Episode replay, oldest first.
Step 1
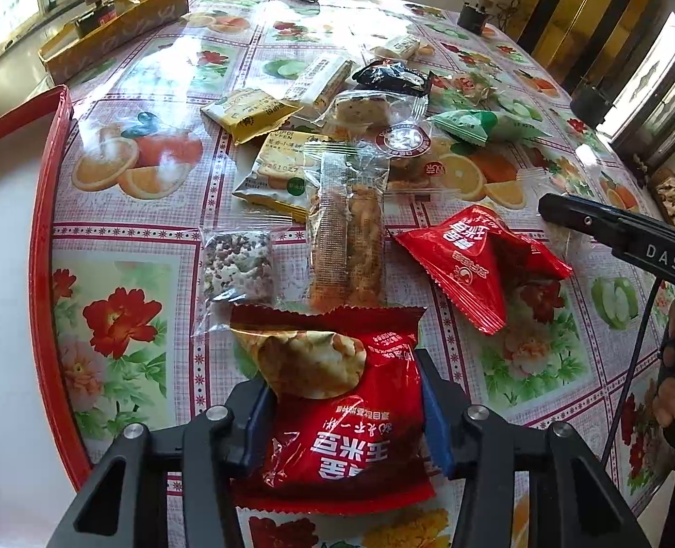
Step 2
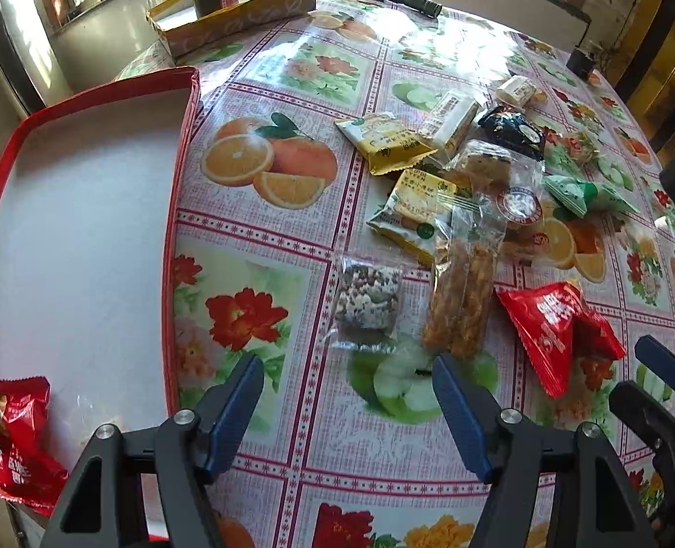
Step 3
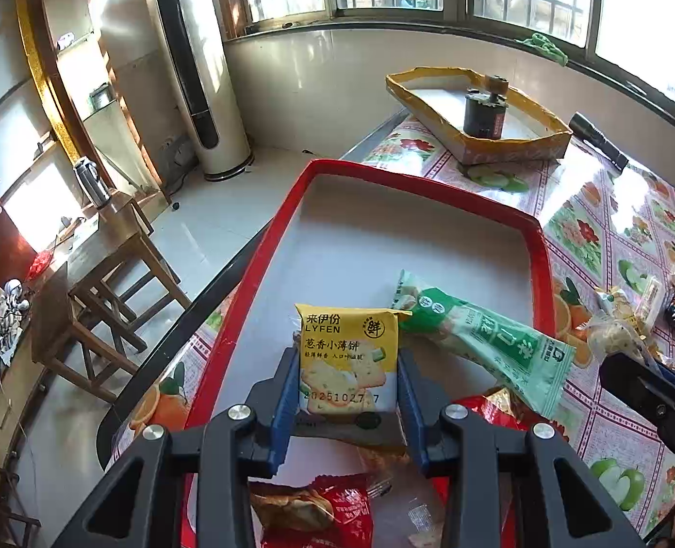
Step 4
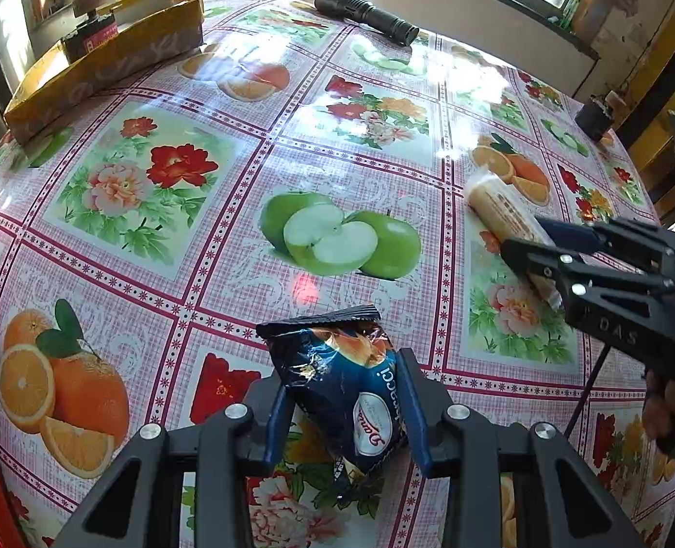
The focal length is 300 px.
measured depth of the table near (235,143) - 0.155 metres.
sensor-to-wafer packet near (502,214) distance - 0.153 metres.
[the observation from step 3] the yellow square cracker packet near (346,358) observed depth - 0.107 metres.
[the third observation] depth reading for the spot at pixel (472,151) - 0.266 metres.
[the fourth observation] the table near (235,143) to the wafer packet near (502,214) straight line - 0.161 metres.
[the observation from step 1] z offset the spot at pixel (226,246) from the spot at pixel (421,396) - 0.027 metres.
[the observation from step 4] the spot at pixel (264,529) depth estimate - 0.086 metres.
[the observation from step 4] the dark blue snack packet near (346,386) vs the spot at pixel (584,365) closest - The dark blue snack packet near (346,386).
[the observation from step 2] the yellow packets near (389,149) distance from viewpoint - 0.174 metres.
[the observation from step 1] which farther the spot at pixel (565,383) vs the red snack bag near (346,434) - The spot at pixel (565,383).
